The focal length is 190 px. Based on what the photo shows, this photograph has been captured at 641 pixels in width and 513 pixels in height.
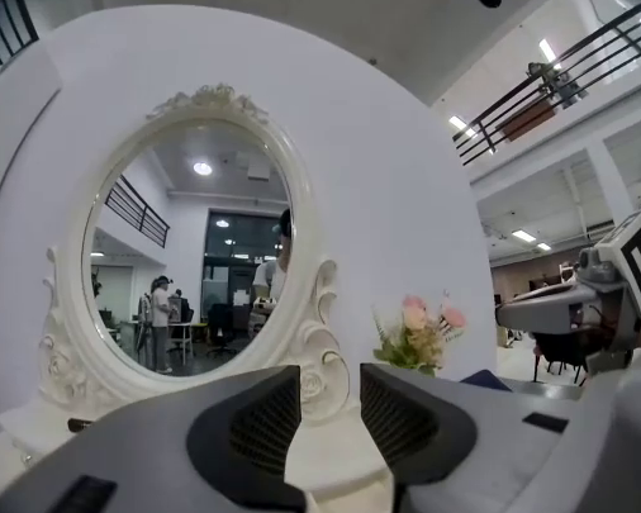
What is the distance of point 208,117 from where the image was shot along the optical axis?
0.33 meters

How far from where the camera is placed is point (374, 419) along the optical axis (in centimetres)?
7.9

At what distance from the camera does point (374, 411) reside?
0.08 m

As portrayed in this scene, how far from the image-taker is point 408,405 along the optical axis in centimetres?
5.7

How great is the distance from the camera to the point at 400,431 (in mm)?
58

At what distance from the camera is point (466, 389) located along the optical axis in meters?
0.06
